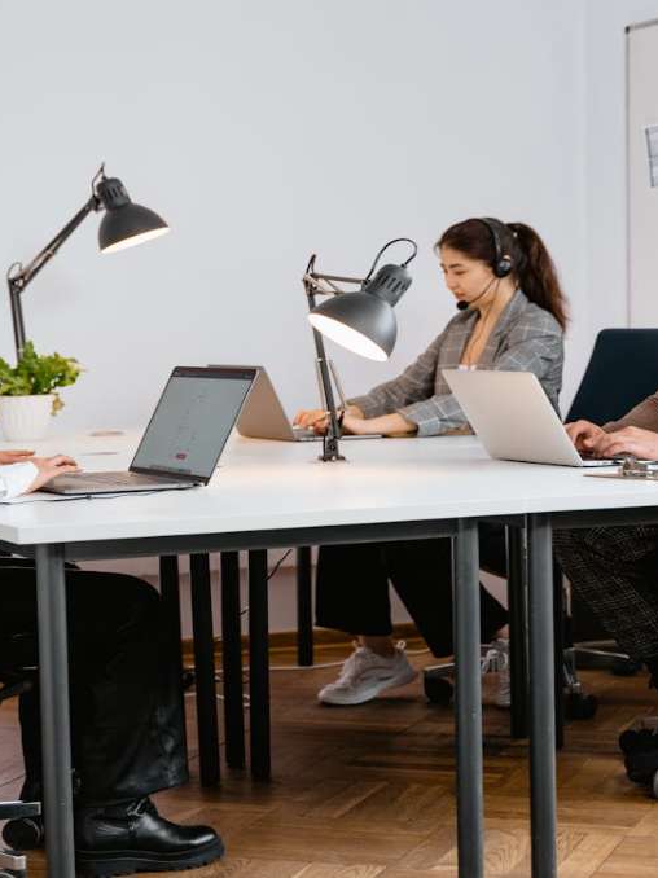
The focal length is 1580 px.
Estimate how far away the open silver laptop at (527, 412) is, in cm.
296.3
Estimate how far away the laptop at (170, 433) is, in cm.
272.7
